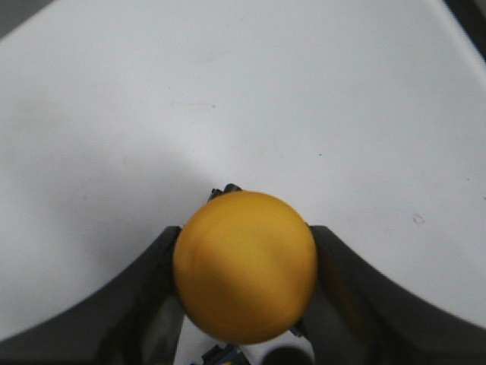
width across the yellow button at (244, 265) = 3.9 centimetres
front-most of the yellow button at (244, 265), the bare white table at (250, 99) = the yellow button
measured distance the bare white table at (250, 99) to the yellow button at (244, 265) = 13.2 centimetres
